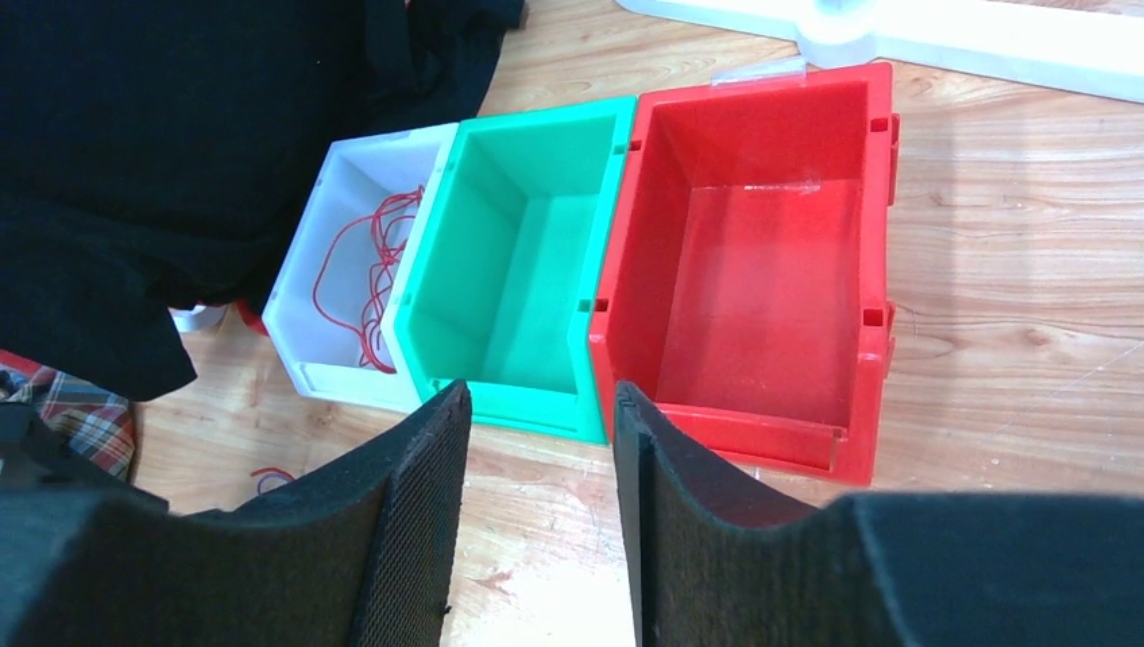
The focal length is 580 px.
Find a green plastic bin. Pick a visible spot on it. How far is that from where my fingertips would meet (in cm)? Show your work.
Where the fingertips would meet: at (543, 396), depth ≈ 14.9 cm
Green plastic bin: at (498, 303), depth ≈ 39.6 cm
Ahead = object depth − fingertip depth = 39.6 − 14.9 = 24.7 cm
Right of the fingertips ≈ -4.1 cm
Down from the fingertips ≈ -3.1 cm
Straight-line distance = √(ahead² + right² + down²) = √(24.7² + (-4.1)² + (-3.1)²) = 25.2 cm
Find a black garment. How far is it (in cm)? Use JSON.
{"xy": [180, 104], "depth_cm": 36.0}
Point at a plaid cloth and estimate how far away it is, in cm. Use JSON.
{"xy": [85, 411], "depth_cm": 51.9}
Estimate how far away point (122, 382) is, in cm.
33.2
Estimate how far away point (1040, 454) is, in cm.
24.2
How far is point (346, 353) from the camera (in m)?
0.432
